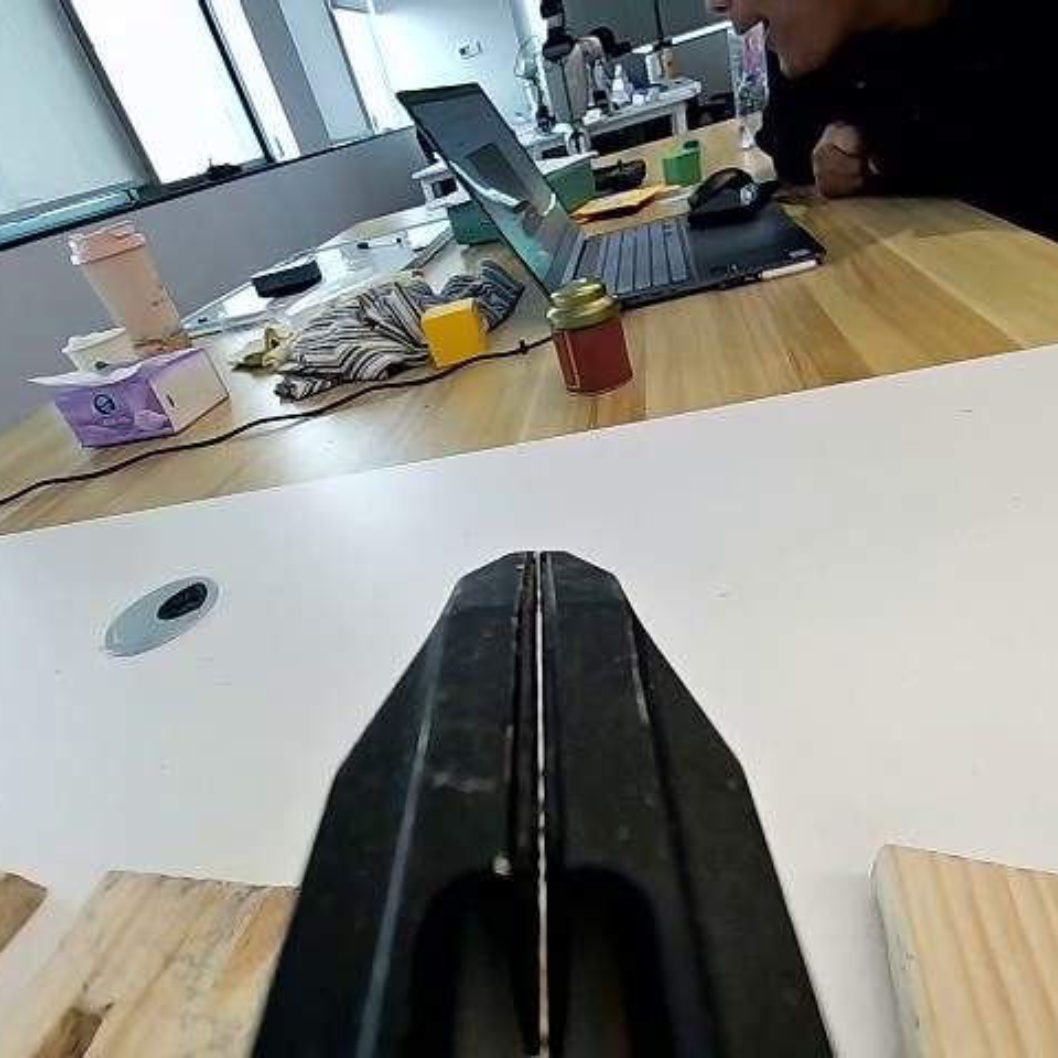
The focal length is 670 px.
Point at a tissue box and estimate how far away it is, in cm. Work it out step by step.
Pixel: (157, 395)
Edges: (124, 363), (139, 439)
Size in the image = √((139 − 124)² + (439 − 363)²) = 77 px
True size ≈ 7.6 cm
Depth = focal length × true size / size in the image = 670 × 7.6 / 77 = 66.1 cm
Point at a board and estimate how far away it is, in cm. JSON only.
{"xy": [1001, 970], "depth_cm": 12.9}
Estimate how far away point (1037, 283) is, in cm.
45.7
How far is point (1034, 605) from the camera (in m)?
0.222
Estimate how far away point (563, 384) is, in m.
0.541
